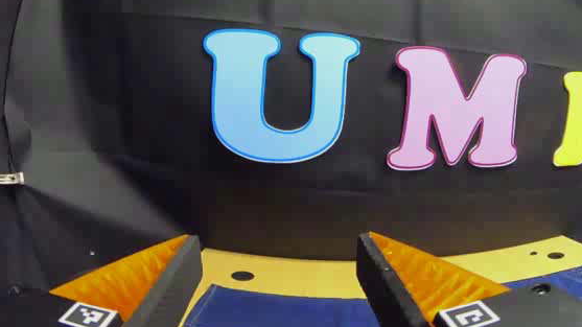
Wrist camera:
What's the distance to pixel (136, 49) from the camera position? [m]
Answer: Estimated at 0.693 m.
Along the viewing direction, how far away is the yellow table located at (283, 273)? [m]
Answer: Looks like 0.798 m.
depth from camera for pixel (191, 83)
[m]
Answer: 0.715 m.
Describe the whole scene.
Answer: Large colorful letters, including a blue U, a pink M and part of a yellow one, are fixed to a black backdrop. Below them is a yellow surface with dark round spots and some dark blue material on it. Two black and orange gripper fingers with square black-and-white markers reach in from the bottom.
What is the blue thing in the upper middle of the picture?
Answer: It is a cutout of the letter U.
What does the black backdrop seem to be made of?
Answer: It seems to be made of fabric, as it has visible creases and folds.
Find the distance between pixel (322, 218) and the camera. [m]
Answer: I'd say 0.799 m.
